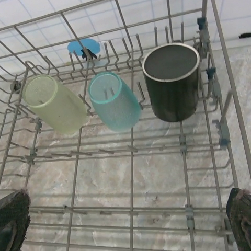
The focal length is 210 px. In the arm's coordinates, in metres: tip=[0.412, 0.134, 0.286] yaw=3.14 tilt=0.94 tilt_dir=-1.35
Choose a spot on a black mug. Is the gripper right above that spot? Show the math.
Black mug: pixel (171, 82)
Going straight down, the gripper lands at: (176, 218)
Gap right in the image ≈ 0.023 m, ignoring height (the point only appears left of the landing spot because of the viewpoint)
Gap up in the image ≈ 0.162 m
Image right, in the arm's axes = (cos(yaw), sin(yaw)) = (cos(3.14), sin(3.14)) = (-1.000, 0.002)
Image up, in the arm's axes = (-sin(yaw), cos(yaw)) = (-0.002, -1.000)
Move = gap right × image right + gap up × image up = 0.023 × (-1.000, 0.002) + 0.162 × (-0.002, -1.000) = (-0.023, -0.162) m
Target = tip + move = (0.412, 0.134) + (-0.023, -0.162) = (0.389, -0.028) m
Length of the move = √((-0.023)² + (-0.162)²) = 0.164 m
Lined up (within 0.02 m)? 0.164 ≥ 0.02, so no
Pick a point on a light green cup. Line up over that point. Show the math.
Light green cup: pixel (53, 102)
Going straight down, the gripper lands at: (176, 218)
Gap right in the image ≈ -0.156 m
Gap up in the image ≈ 0.161 m
Image right, in the arm's axes = (cos(yaw), sin(yaw)) = (cos(3.14), sin(3.14)) = (-1.000, 0.002)
Image up, in the arm's axes = (-sin(yaw), cos(yaw)) = (-0.002, -1.000)
Move = gap right × image right + gap up × image up = -0.156 × (-1.000, 0.002) + 0.161 × (-0.002, -1.000) = (0.156, -0.161) m
Target = tip + move = (0.412, 0.134) + (0.156, -0.161) = (0.568, -0.027) m
Length of the move = √(0.156² + (-0.161)²) = 0.224 m
Already lined up (within 0.02 m)? 0.224 ≥ 0.02, so no
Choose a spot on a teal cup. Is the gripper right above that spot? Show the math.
Teal cup: pixel (113, 100)
Going straight down, the gripper lands at: (176, 218)
Gap right in the image ≈ -0.062 m
Gap up in the image ≈ 0.156 m
Image right, in the arm's axes = (cos(yaw), sin(yaw)) = (cos(3.14), sin(3.14)) = (-1.000, 0.002)
Image up, in the arm's axes = (-sin(yaw), cos(yaw)) = (-0.002, -1.000)
Move = gap right × image right + gap up × image up = -0.062 × (-1.000, 0.002) + 0.156 × (-0.002, -1.000) = (0.062, -0.156) m
Target = tip + move = (0.412, 0.134) + (0.062, -0.156) = (0.474, -0.022) m
Length of the move = √(0.062² + (-0.156)²) = 0.168 m
Lined up (within 0.02 m)? 0.168 ≥ 0.02, so no
